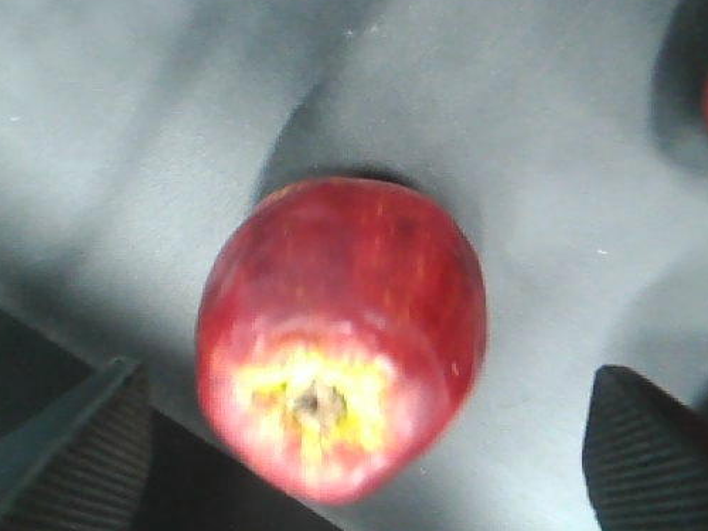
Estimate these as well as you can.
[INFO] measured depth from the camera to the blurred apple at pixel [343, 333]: 0.155 meters
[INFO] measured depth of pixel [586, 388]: 0.230 meters
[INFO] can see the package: no
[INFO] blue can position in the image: not found
